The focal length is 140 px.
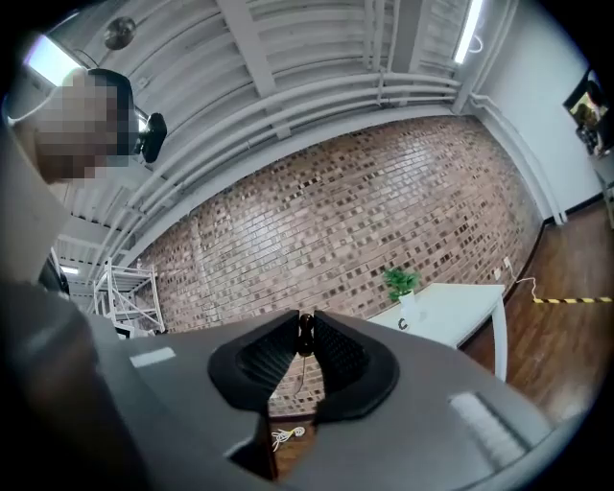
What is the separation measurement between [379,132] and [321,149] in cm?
68.3

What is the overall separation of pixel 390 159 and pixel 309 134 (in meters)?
0.881

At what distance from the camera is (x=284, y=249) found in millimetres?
1122

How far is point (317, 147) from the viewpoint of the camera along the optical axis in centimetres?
130.7

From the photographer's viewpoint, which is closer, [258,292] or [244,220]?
[258,292]

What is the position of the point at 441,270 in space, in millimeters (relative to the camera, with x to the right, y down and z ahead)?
(1054, 231, 896)

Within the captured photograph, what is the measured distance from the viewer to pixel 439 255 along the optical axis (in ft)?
3.028

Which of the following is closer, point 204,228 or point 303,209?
point 303,209

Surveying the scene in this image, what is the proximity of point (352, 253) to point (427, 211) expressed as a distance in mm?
763

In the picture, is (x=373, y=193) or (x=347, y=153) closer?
(x=373, y=193)

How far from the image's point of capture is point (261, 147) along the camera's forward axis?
140.2 centimetres

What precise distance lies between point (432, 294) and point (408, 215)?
63.2 cm

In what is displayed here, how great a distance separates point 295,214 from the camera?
1.176 meters

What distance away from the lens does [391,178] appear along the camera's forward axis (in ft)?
3.673

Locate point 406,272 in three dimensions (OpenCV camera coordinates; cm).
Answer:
(72.7, 23.2, 94.7)

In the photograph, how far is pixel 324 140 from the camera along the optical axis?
131.6 cm

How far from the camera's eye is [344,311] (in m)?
0.961

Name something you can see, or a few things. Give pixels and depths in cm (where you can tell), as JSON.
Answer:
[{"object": "cup", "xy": [404, 324], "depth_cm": 55.5}, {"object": "spoon", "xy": [304, 334]}]
